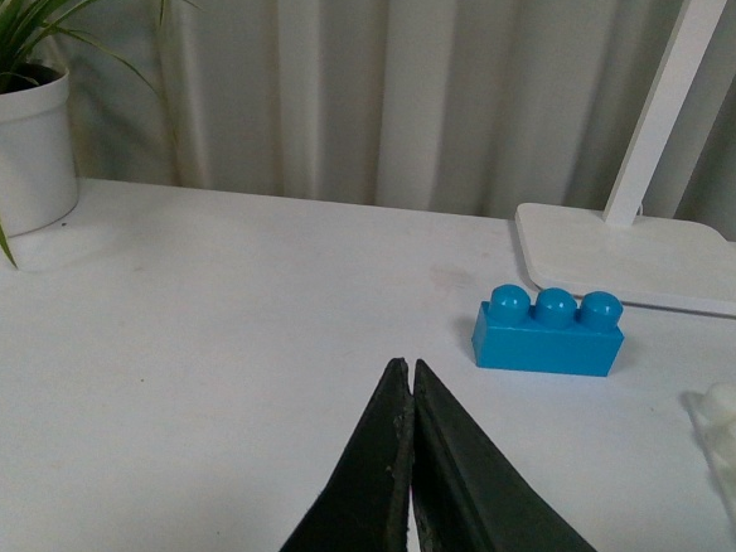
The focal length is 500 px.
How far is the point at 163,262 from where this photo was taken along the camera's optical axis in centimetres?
46.7

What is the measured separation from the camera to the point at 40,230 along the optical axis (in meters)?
0.500

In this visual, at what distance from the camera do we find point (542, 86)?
568 mm

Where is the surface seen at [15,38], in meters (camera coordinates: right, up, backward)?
(-0.331, 0.223, -0.462)

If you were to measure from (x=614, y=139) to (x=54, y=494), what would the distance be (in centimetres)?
63.9

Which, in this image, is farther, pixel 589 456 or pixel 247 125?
pixel 247 125

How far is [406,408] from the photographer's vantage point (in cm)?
8.2

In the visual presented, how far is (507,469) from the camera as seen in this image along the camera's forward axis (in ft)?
0.230

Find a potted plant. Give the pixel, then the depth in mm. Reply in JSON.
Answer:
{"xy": [9, 136], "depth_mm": 429}

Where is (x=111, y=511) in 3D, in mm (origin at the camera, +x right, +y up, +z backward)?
(-137, -125, -260)

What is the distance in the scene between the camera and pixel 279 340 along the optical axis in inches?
15.15

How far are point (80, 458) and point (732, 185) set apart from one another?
2.376ft

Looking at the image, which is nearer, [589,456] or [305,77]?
[589,456]

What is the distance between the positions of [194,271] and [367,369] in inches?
7.80

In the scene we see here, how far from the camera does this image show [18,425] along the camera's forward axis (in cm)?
30.3

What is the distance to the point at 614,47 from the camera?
1.773 ft

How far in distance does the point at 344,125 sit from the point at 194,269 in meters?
0.277
